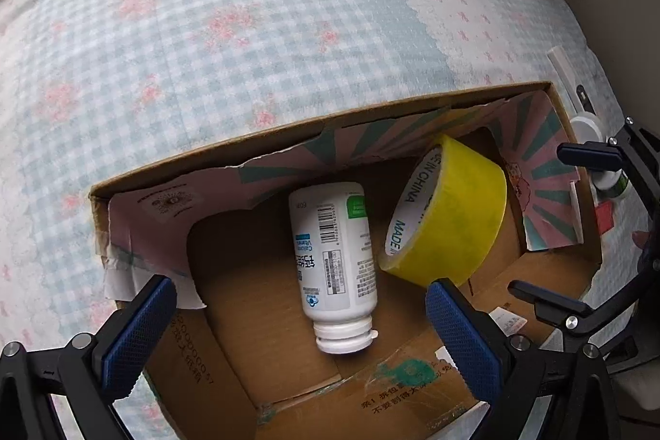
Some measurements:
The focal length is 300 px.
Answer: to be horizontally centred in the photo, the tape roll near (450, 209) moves left.
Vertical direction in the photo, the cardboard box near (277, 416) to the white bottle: up.
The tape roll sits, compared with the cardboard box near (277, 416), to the right in the photo.
